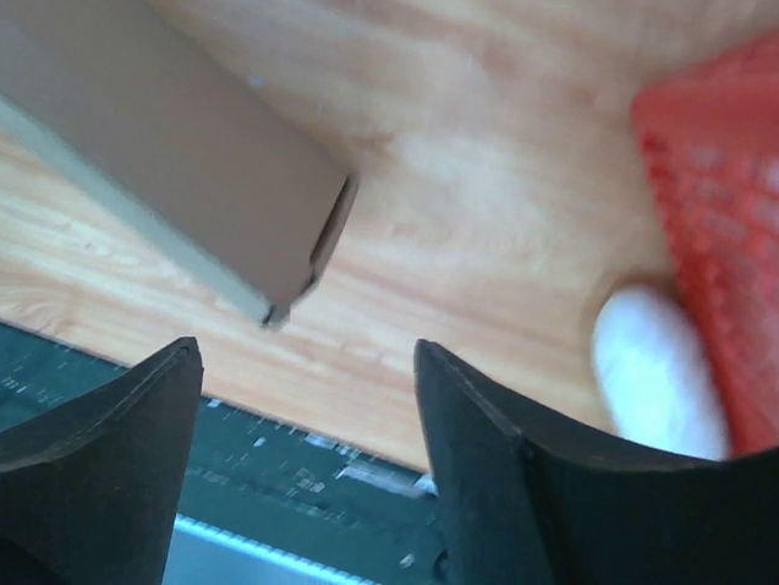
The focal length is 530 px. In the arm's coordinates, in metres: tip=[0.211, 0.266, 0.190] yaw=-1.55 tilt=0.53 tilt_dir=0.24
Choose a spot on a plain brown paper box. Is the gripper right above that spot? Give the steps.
Plain brown paper box: pixel (243, 181)
Where the gripper would land: (316, 286)
Gap right in the image ≈ -0.032 m
Gap up in the image ≈ 0.035 m
Image right, in the arm's axes = (cos(yaw), sin(yaw)) = (cos(-1.55), sin(-1.55)) = (0.021, -1.000)
Image up, in the arm's axes = (-sin(yaw), cos(yaw)) = (1.000, 0.021)
Move = gap right × image right + gap up × image up = -0.032 × (0.021, -1.000) + 0.035 × (1.000, 0.021) = (0.034, 0.033) m
New position = tip + move = (0.211, 0.266) + (0.034, 0.033) = (0.245, 0.299) m
Distance to move = √(0.034² + 0.033²) = 0.047 m
Lined up (within 0.02 m)? 0.047 ≥ 0.02, so no
